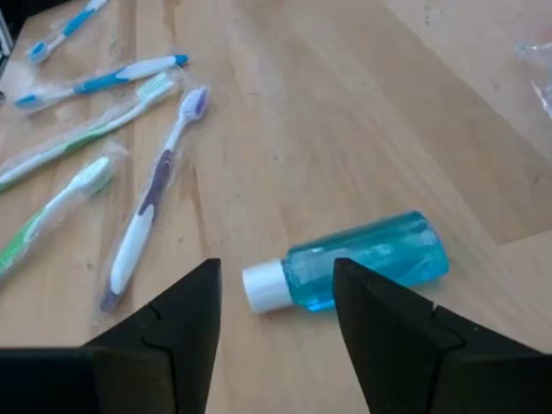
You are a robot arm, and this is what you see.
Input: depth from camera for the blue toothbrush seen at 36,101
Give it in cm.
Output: 37.1 centimetres.
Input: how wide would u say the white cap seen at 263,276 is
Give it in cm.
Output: 1.9 centimetres.
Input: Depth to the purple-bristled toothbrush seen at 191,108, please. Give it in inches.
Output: 11.3 inches.
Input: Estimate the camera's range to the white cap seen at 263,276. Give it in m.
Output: 0.175 metres.
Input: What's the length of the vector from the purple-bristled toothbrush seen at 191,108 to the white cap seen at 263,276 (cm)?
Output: 16.3 centimetres.
